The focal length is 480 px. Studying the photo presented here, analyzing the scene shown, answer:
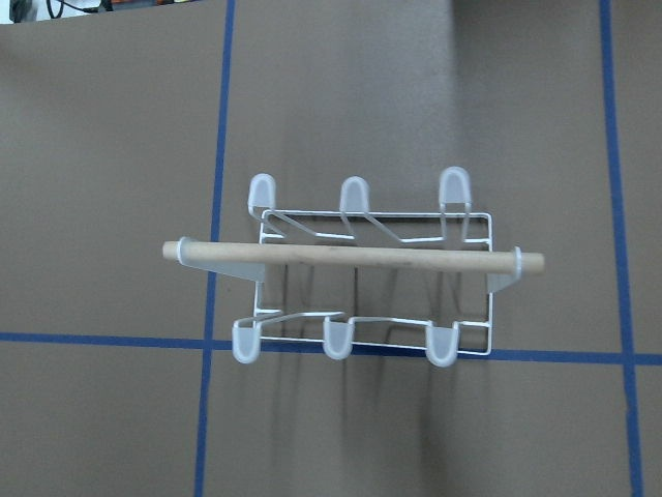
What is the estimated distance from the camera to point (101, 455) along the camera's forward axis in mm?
504

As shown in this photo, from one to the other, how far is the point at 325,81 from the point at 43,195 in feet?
1.18

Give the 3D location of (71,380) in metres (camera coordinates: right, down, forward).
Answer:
(-0.286, 0.147, 0.524)

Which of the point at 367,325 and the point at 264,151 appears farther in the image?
the point at 264,151

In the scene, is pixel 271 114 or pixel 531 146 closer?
pixel 531 146

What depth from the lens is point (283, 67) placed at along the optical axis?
0.53m

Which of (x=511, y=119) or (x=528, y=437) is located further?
(x=511, y=119)

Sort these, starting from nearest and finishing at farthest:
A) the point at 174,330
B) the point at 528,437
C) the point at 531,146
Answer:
the point at 528,437 → the point at 531,146 → the point at 174,330

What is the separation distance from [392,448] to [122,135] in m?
0.45

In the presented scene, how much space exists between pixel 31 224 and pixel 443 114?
488 mm

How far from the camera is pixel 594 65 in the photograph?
0.46m

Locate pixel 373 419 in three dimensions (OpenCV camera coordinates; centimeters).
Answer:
(4.0, 16.4, 45.5)

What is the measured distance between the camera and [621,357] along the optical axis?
1.383 feet

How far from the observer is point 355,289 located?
0.48 metres

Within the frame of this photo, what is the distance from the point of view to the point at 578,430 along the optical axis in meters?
0.42

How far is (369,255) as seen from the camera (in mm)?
306

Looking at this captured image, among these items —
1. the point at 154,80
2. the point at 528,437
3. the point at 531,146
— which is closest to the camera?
the point at 528,437

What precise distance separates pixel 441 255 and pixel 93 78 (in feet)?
1.64

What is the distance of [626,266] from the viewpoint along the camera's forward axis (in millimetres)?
433

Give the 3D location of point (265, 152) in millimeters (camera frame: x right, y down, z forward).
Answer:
(-73, -102, 520)

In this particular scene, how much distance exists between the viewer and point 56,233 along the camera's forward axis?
0.56 m

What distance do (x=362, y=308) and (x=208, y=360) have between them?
17.0 cm

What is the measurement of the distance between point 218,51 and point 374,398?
418 mm
